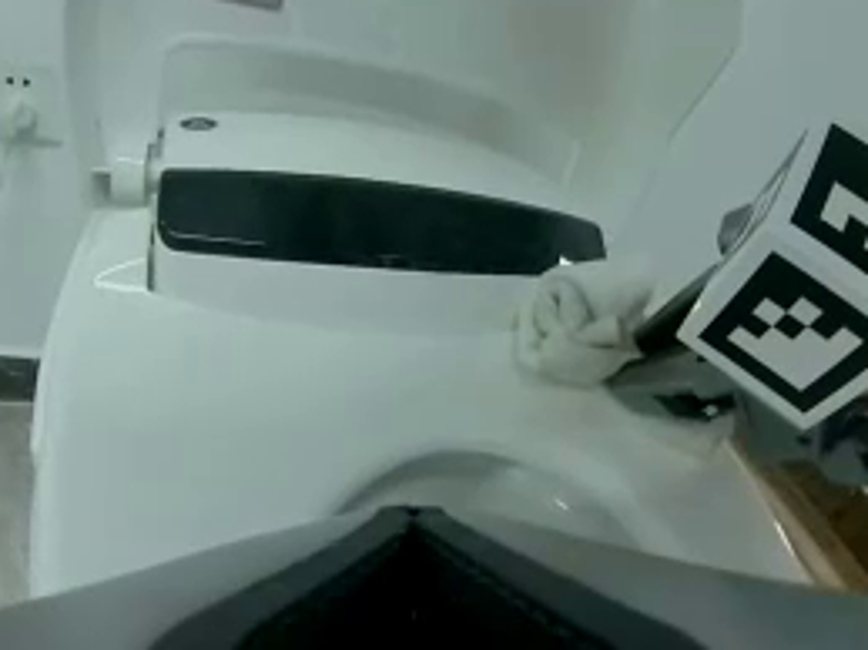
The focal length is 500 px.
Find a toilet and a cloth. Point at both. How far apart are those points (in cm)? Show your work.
Toilet: pixel (387, 82), depth ≈ 31.4 cm
Cloth: pixel (581, 313), depth ≈ 28.9 cm
Offset in the image plane ≈ 18.8 cm
Depth offset = 31.4 − 28.9 = 2.5 cm
Total distance = √(offset in the image plane² + depth offset²) = √(18.8² + 2.5²) = 19.0 cm
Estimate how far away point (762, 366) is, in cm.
15.9
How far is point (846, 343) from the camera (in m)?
0.132
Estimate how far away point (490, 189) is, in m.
0.325
